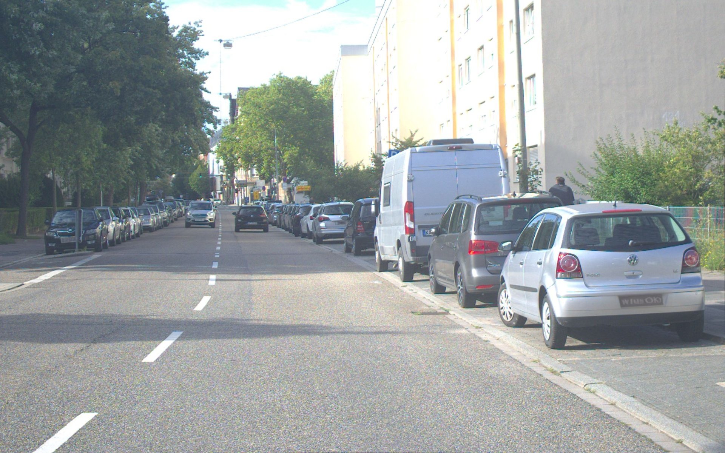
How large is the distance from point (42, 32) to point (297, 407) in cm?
2211

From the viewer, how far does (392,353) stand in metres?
13.2

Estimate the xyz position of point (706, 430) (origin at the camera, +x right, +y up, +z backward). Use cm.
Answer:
(227, -136, -848)

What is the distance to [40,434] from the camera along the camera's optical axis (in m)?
8.44

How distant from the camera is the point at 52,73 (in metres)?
30.6

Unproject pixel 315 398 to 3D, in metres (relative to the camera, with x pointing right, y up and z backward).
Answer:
(-0.35, -1.37, -10.16)

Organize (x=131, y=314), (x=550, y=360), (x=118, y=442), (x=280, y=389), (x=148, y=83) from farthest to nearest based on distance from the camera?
(x=148, y=83) > (x=131, y=314) > (x=550, y=360) > (x=280, y=389) > (x=118, y=442)

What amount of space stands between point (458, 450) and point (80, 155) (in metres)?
63.7

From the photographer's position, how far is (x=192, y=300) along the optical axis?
1981 centimetres

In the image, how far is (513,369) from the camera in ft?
39.3

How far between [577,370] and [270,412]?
3537 millimetres

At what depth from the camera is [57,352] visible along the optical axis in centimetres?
1301

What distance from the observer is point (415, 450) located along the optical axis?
806cm

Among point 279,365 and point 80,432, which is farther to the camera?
point 279,365

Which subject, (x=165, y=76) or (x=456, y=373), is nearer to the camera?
(x=456, y=373)

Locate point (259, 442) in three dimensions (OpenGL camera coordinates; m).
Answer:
(-0.64, -1.39, -8.23)

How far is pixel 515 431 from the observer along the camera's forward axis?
343 inches

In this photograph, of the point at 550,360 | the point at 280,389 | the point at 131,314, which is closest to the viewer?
the point at 280,389

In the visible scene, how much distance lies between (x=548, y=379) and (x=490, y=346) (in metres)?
2.44

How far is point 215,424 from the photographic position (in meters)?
9.00

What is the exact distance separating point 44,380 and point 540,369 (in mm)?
4442

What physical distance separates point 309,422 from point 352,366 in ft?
10.3

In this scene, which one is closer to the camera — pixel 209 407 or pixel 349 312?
pixel 209 407
